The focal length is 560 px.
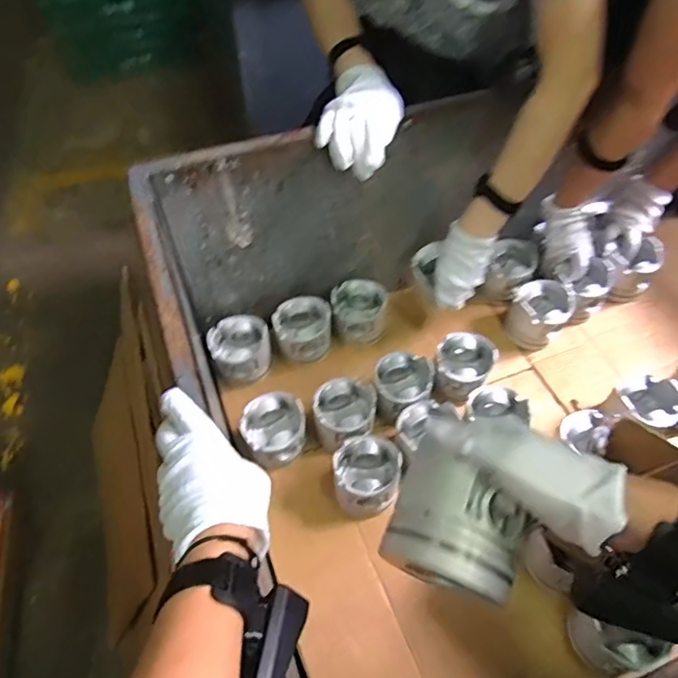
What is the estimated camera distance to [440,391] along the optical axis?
90.9 cm

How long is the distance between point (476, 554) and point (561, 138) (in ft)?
1.995

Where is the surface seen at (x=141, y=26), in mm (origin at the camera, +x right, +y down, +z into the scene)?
(-670, -1063, 1908)

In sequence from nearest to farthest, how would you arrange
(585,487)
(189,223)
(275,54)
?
(585,487) → (189,223) → (275,54)

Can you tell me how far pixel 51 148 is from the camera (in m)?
1.985

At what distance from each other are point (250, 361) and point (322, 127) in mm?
375

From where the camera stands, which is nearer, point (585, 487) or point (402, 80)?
point (585, 487)

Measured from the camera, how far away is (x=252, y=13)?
1.143m

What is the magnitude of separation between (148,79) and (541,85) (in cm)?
167.0

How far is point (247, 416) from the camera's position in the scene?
32.66 inches

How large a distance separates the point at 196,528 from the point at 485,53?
82.3 centimetres

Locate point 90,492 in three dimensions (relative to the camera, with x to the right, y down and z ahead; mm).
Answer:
(-473, 292, 1069)

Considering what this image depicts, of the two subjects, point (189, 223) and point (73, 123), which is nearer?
point (189, 223)

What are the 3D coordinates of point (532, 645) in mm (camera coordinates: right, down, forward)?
(242, 384, 702)

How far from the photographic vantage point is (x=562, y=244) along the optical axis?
0.959 m

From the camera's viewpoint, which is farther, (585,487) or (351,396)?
(351,396)

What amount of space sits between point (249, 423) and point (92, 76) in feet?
5.476

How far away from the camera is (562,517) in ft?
1.126

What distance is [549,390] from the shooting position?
0.920 m

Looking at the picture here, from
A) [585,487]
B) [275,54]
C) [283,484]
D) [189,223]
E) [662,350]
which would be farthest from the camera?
[275,54]

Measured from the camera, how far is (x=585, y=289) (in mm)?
948

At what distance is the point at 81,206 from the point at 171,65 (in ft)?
2.397

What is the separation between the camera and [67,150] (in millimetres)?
2014
